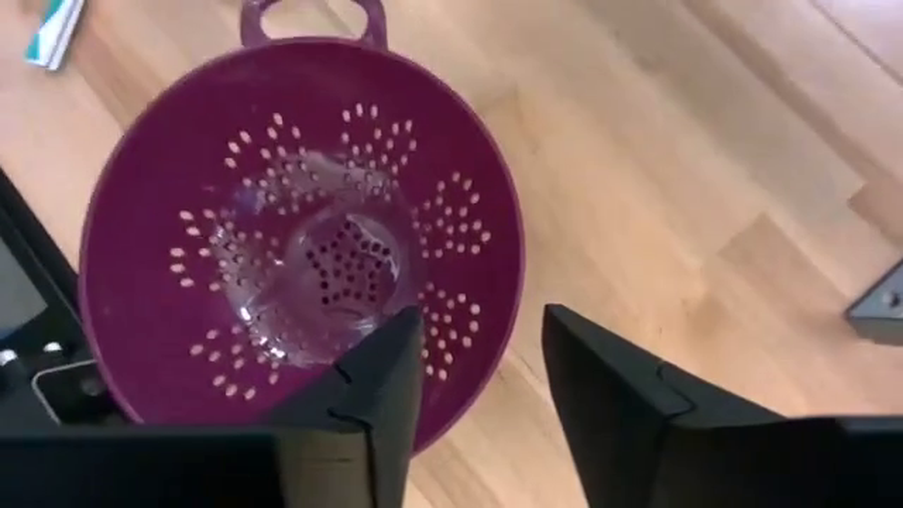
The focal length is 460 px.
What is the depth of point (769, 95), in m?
0.21
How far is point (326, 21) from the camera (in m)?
0.23
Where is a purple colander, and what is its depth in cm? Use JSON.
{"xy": [302, 210], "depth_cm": 21.4}
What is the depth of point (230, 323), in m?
0.21
